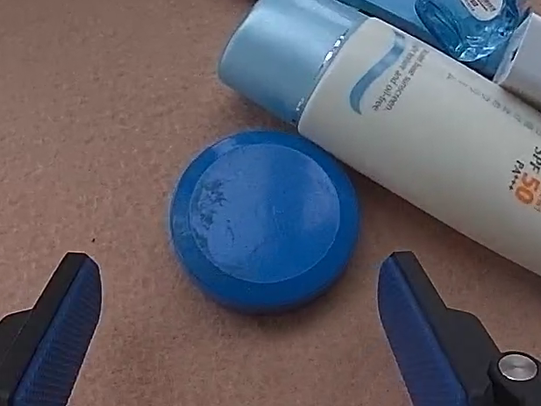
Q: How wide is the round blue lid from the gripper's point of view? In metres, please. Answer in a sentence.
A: The estimated width of the round blue lid is 0.046 metres.
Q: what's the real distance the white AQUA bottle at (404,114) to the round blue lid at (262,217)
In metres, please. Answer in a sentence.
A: Between the white AQUA bottle at (404,114) and the round blue lid at (262,217), the distance is 0.042 metres.
